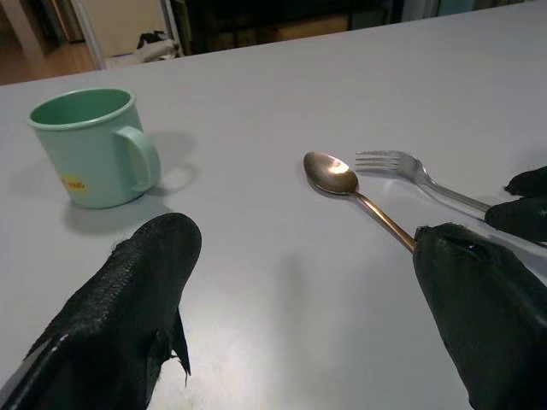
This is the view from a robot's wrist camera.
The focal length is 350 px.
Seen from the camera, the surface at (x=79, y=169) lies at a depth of 0.267 m.
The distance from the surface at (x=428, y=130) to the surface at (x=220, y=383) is 0.329 m.
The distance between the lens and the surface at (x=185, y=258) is 0.090 m.
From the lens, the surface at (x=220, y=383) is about 0.182 m away.
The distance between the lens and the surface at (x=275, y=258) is 0.248 m.
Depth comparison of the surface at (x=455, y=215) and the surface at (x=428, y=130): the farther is the surface at (x=428, y=130).
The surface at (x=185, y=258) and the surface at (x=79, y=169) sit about 0.223 m from each other.
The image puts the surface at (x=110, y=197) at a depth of 0.290 m.
